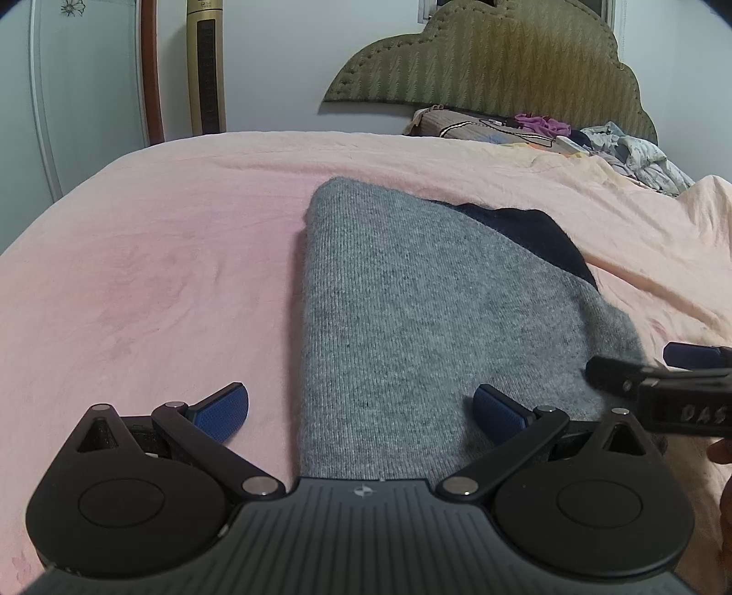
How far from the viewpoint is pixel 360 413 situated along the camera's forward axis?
5.23 inches

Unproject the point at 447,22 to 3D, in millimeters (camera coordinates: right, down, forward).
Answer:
(346, -1185, 1019)

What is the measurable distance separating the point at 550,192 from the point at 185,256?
491 millimetres

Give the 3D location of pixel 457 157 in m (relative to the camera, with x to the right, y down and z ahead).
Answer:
(0.163, -0.260, 0.538)

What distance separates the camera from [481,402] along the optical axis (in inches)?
5.00

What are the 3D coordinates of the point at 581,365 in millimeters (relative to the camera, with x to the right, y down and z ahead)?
(118, 32, 156)

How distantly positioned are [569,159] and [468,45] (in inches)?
35.09

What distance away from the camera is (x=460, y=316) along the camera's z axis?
172 mm

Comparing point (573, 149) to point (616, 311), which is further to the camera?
point (573, 149)

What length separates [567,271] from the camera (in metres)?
0.207

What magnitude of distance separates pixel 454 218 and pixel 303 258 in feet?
0.385

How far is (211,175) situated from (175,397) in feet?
1.167

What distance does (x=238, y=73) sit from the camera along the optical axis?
107.9cm

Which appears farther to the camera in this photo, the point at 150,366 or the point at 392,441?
the point at 150,366

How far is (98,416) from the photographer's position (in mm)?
74

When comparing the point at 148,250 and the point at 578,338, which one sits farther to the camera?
the point at 148,250

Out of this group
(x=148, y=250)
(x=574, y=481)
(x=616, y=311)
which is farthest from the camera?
(x=148, y=250)

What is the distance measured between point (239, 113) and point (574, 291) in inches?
57.02

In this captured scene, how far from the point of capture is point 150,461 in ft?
0.197

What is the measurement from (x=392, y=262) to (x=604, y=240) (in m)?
0.323

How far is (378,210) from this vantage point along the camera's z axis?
227mm

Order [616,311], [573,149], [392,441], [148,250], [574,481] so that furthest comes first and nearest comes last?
[573,149], [148,250], [616,311], [392,441], [574,481]

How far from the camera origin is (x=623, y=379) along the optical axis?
0.436ft
